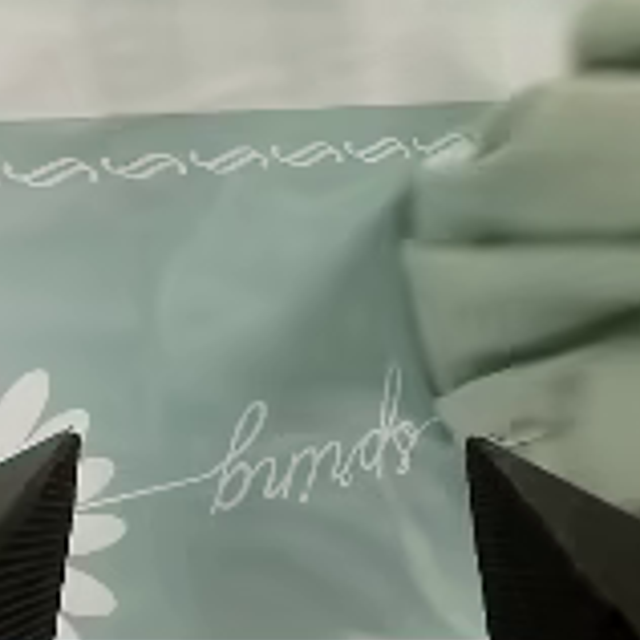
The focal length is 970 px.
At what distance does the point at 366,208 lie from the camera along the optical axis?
1.326ft

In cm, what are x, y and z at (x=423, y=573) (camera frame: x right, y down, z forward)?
(4.2, 10.4, 40.3)

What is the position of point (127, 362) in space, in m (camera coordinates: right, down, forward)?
(-0.068, 0.015, 0.343)

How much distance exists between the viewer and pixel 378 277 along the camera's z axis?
0.404 metres

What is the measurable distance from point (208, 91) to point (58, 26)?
0.197 ft

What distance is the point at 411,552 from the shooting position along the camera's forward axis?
40.0cm

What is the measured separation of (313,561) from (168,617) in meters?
0.063

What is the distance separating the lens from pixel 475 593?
1.364 ft

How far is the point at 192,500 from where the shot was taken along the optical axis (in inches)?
13.83

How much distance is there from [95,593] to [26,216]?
0.429 ft

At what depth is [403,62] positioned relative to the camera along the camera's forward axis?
421mm

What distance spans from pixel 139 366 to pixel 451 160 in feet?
0.566

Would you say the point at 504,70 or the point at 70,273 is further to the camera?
the point at 504,70

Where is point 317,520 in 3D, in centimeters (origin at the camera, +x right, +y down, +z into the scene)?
(-0.1, 7.8, 37.8)

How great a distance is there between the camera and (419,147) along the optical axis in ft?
1.385

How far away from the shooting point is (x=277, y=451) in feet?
1.218

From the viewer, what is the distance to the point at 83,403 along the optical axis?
333 millimetres

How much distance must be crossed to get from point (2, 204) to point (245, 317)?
0.098 meters

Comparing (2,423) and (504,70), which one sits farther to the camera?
(504,70)

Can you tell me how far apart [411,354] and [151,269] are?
11.9 centimetres
